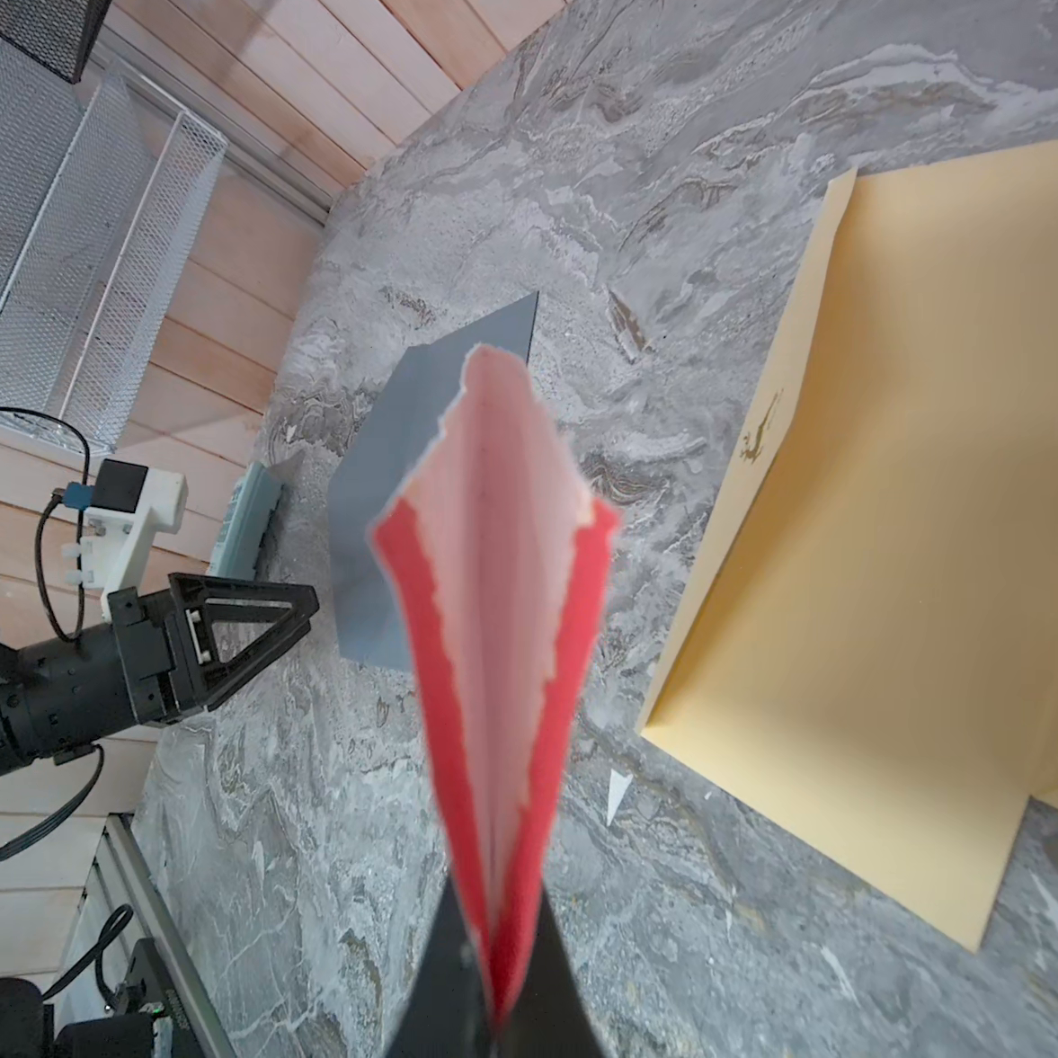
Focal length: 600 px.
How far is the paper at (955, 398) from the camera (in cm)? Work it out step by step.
Real span: about 22.2 cm
Edges: (806, 841), (1041, 144)
Apparent span = sqrt((1041 - 806)^2 + (841 - 144)^2) = 736 px
Depth = focal length * real span / apparent span = 600 * 22.2 / 736 = 18.1 cm
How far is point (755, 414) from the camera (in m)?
0.241
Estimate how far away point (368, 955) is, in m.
0.312
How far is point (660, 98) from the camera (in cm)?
34.9
